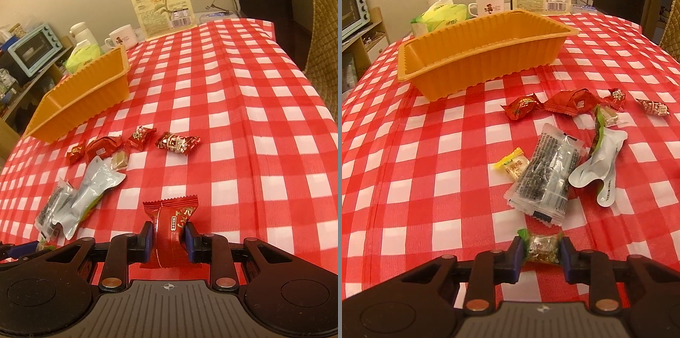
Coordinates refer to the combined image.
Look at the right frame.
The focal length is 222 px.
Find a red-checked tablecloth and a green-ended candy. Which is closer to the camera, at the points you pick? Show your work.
Red-checked tablecloth: at (399, 165), depth ≈ 21.6 cm
Green-ended candy: at (542, 251), depth ≈ 14.1 cm
Compare the depths: 14.1 < 21.6
Closer to the camera: green-ended candy
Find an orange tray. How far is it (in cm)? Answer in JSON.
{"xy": [477, 64], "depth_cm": 26.0}
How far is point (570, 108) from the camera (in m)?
0.24
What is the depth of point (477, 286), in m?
0.07
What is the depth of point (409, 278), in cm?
7.1
